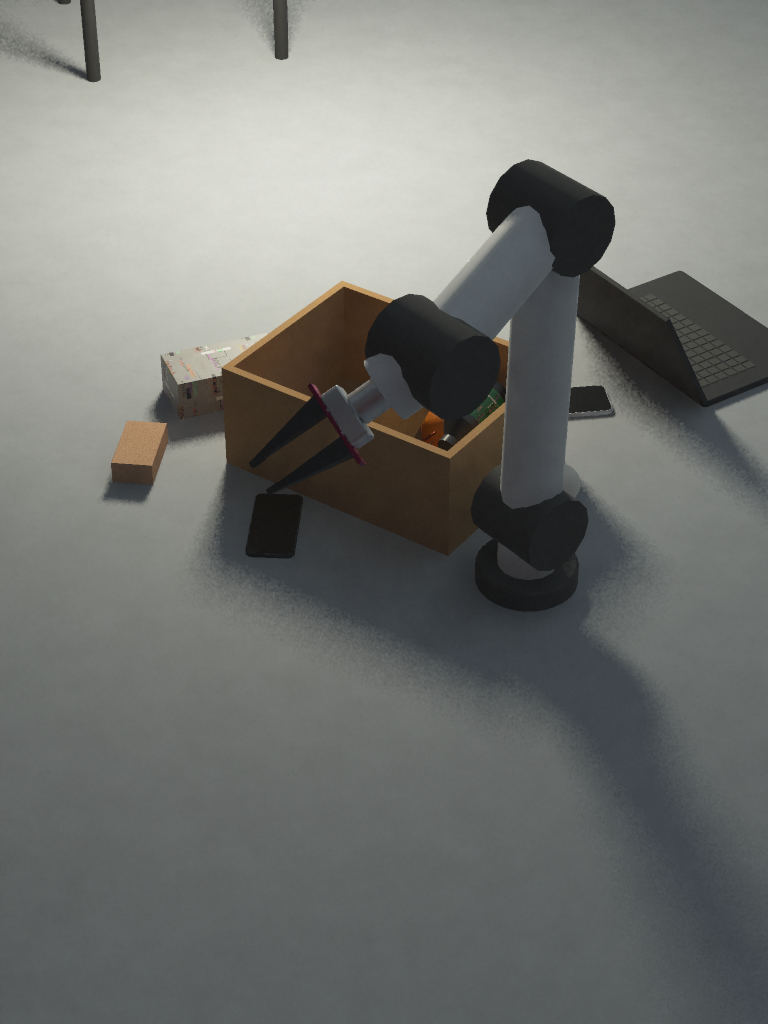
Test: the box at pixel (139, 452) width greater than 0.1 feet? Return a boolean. true
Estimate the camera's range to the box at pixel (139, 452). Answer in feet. 10.9
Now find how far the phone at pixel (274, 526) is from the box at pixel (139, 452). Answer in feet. 0.8
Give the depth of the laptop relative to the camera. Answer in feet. 11.9
